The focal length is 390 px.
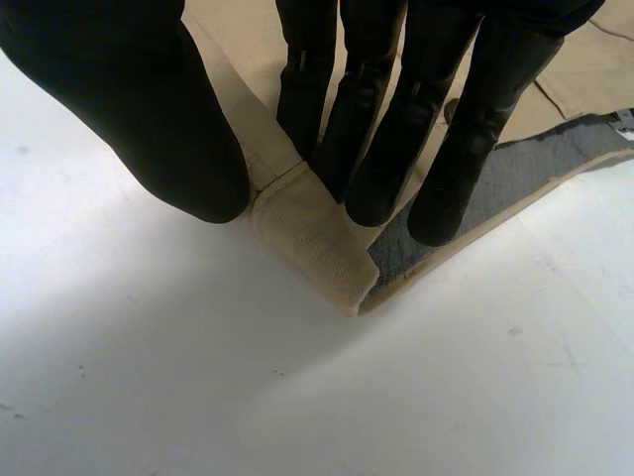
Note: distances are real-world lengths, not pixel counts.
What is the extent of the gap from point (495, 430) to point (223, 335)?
94 mm

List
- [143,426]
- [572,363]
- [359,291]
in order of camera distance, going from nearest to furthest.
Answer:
[143,426]
[359,291]
[572,363]

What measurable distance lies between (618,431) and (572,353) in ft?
0.097

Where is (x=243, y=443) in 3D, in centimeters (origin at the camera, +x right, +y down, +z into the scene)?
(-1.9, 5.6, 10.3)

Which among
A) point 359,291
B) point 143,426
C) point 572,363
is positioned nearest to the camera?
point 143,426

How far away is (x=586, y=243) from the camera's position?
19.6cm

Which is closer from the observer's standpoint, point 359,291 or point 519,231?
point 359,291

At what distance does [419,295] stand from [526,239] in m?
0.073

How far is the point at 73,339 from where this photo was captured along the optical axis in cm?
10.4

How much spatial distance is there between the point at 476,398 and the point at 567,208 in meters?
0.129

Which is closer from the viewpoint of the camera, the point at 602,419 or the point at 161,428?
the point at 161,428

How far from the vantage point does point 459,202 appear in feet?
0.364

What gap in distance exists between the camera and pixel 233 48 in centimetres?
17.8

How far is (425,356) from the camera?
13.3 cm

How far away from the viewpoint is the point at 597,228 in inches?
8.10

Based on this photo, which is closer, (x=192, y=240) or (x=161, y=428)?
(x=161, y=428)

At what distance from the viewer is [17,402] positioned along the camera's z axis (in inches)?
3.69

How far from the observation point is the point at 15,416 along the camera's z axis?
93 millimetres

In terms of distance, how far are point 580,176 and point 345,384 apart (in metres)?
0.197

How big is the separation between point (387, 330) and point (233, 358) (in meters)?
0.053

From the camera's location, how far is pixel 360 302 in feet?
0.421

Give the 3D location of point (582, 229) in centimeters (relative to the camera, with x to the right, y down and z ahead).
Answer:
(14.0, -0.3, 20.1)

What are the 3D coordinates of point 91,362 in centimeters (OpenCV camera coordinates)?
(-5.9, 3.4, 10.2)
